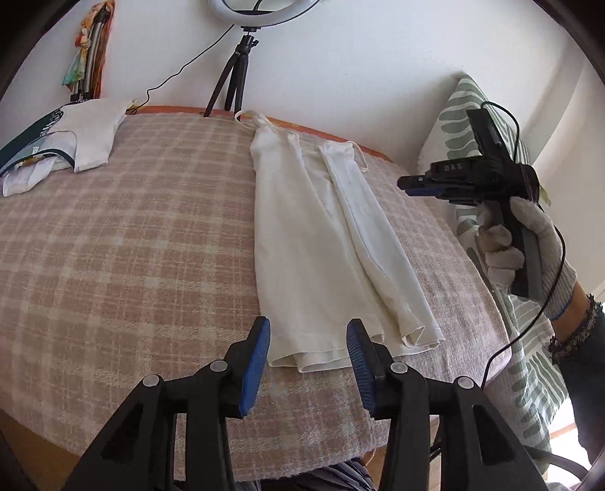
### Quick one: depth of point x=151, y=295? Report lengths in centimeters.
Approximately 14.9cm.

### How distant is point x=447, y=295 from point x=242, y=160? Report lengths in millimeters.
approx 351mm

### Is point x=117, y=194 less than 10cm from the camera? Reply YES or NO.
NO

